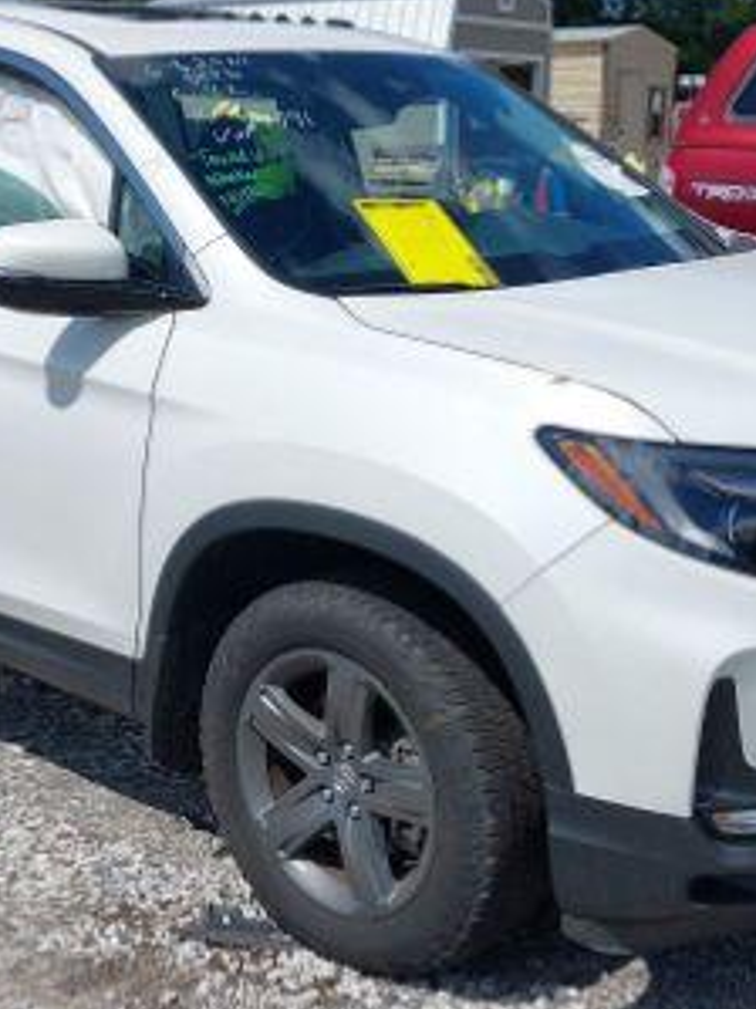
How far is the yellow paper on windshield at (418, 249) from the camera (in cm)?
365.6
